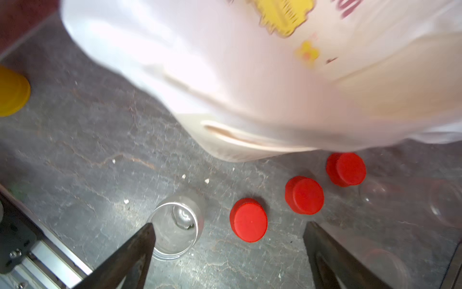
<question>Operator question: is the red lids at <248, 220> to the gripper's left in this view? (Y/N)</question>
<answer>N</answer>
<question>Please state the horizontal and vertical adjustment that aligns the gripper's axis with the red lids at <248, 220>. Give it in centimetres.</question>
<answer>3.6 centimetres right, then 16.6 centimetres down</answer>
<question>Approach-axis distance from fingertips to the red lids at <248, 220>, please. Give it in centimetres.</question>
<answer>14.5 centimetres</answer>
